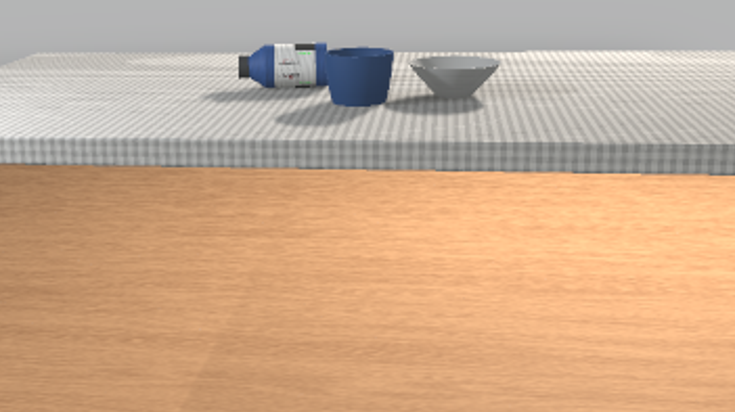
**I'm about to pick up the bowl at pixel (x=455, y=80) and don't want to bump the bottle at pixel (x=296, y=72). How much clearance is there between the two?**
4.2in

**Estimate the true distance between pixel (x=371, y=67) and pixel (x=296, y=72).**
5.9in

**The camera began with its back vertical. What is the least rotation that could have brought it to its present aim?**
17°

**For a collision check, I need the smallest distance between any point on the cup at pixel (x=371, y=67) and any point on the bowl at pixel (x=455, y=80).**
1.0in

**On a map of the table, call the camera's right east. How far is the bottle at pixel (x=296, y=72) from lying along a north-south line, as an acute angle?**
85°

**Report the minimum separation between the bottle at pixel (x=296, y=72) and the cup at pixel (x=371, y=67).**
2.0in

